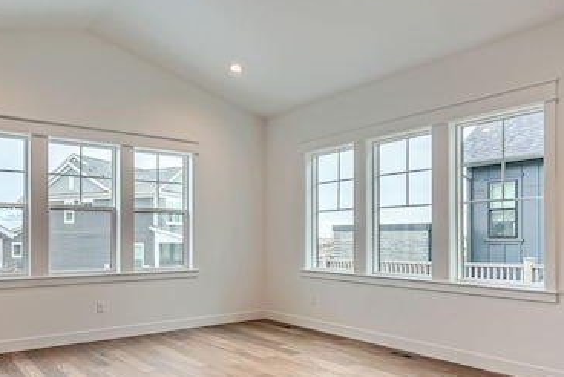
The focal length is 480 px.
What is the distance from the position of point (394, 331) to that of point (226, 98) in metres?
3.54

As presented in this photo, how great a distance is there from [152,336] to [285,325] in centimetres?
172

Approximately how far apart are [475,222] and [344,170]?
1718 millimetres

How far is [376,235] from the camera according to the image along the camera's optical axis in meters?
5.41

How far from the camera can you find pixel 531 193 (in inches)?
167

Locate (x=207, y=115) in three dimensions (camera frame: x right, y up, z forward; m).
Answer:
(-0.97, 0.92, 6.27)

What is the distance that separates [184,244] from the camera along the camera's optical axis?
6022 millimetres

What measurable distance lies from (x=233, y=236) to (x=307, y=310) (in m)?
1.36

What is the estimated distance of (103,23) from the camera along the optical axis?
5.16 metres

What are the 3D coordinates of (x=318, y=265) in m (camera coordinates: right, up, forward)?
(0.43, -0.98, 6.08)

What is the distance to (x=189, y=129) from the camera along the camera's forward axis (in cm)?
608

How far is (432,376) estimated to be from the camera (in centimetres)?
402

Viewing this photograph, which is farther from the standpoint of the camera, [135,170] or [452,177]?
[135,170]

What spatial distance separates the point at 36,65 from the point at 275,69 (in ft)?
8.27

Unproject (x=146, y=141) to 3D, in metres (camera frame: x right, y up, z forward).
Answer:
(-1.62, 0.55, 5.69)

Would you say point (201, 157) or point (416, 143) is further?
point (201, 157)

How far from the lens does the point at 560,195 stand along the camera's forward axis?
12.9 ft

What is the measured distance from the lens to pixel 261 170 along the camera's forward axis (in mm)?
6760

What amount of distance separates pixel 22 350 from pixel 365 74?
14.8ft

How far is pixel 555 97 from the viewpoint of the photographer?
4.03 metres
